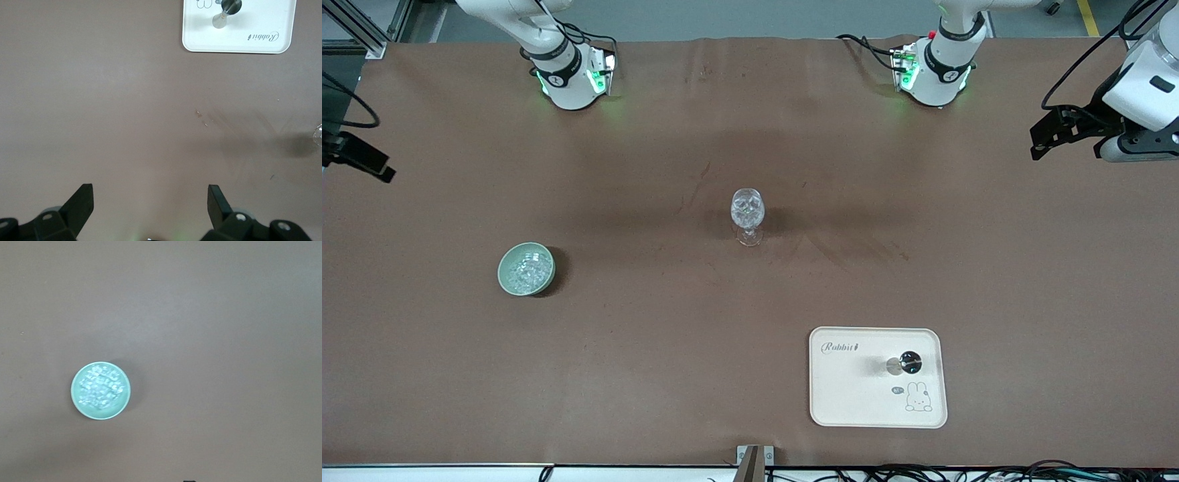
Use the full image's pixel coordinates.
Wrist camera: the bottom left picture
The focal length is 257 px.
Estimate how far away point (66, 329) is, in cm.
61.6
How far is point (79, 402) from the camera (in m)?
0.601
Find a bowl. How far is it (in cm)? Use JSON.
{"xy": [101, 391], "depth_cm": 61.3}
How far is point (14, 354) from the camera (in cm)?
61.6
